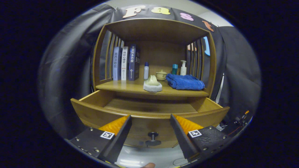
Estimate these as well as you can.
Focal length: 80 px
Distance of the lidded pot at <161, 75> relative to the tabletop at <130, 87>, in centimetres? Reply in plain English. The direct distance between the tabletop at <130, 87> and the lidded pot at <161, 75> works out to 25.9 cm.
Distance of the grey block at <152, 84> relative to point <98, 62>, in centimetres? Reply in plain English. The direct distance between point <98, 62> and the grey block at <152, 84> works out to 28.3 cm.
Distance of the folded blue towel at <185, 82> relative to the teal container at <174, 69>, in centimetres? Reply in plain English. The direct distance between the teal container at <174, 69> and the folded blue towel at <185, 82> works out to 23.0 cm.
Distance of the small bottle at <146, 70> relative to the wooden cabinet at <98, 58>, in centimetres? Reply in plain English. The direct distance between the wooden cabinet at <98, 58> and the small bottle at <146, 70> works out to 32.4 cm.
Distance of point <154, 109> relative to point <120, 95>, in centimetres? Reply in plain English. The direct distance between point <120, 95> and point <154, 109> works out to 25.0 cm.
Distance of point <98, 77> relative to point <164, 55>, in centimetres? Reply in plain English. The direct distance between point <164, 55> and point <98, 77> works out to 51.9 cm.
